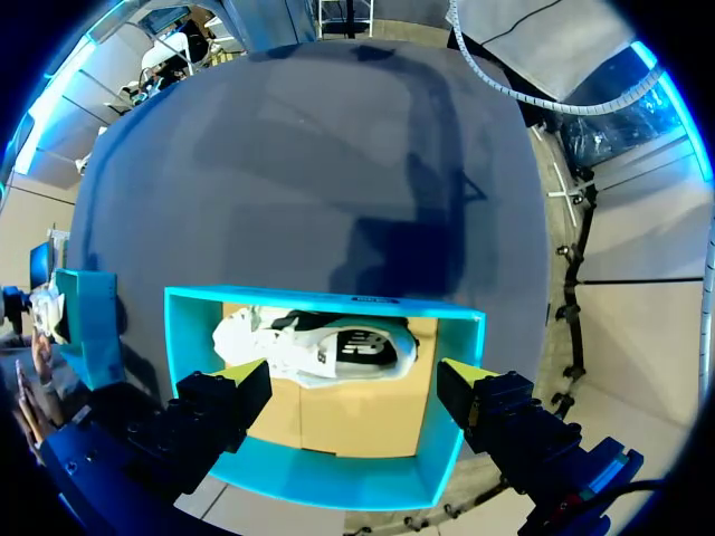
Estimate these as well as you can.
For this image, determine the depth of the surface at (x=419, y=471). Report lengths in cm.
28.5
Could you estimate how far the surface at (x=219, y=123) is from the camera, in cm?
38.4
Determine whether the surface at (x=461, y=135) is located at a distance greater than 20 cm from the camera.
Yes.
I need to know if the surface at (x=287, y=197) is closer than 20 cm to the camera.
No.
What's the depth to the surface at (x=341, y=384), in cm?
34.7
